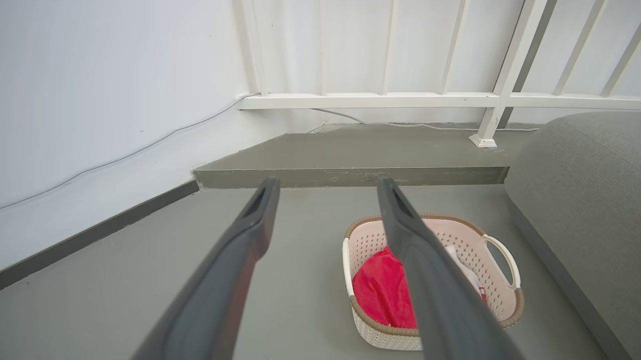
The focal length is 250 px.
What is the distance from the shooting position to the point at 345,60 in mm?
802

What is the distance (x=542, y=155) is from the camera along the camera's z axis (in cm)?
52.6

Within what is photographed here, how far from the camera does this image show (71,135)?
53.1 centimetres

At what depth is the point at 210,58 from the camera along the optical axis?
668mm

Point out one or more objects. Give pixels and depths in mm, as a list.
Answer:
- white railing (430, 100): 786 mm

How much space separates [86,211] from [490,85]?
4.356 feet

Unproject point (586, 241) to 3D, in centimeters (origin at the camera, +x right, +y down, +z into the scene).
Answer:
(47.5, 12.6, 41.1)

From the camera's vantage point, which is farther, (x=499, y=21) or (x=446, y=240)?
(x=499, y=21)

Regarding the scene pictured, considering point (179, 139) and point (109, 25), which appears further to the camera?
point (179, 139)

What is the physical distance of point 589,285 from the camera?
40.1 centimetres

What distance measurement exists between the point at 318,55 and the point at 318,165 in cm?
33.9

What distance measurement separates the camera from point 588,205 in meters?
0.413

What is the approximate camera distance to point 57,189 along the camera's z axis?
0.553 meters

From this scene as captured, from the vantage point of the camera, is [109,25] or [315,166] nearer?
[109,25]

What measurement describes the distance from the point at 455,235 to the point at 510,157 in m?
0.492

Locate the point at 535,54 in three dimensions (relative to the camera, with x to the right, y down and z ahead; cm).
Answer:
(82.1, -44.8, 89.6)

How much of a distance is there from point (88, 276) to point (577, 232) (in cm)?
106.3

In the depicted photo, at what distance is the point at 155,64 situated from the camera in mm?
586
